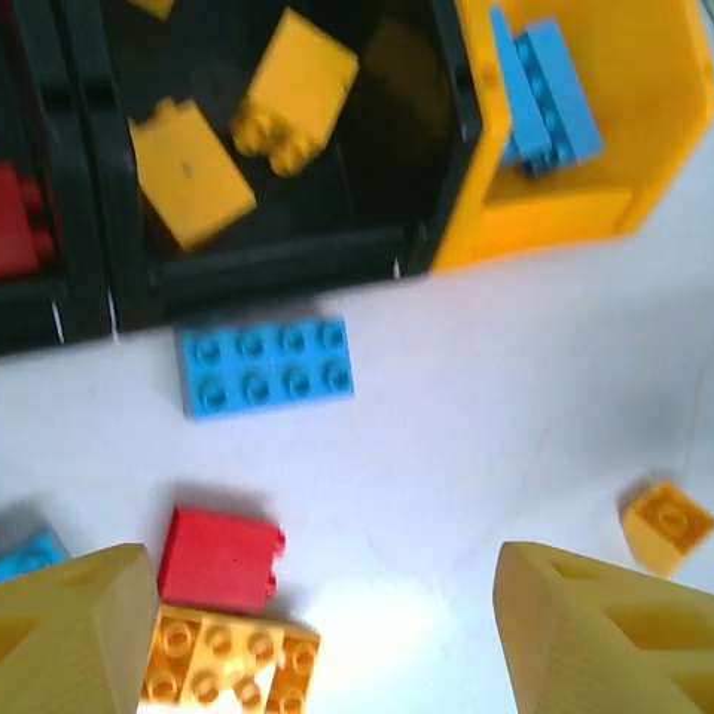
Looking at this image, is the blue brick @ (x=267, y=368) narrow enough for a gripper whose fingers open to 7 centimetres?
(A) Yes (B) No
A
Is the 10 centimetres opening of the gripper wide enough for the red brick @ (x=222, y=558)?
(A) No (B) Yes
B
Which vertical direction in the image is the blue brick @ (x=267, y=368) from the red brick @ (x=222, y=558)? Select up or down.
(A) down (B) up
B
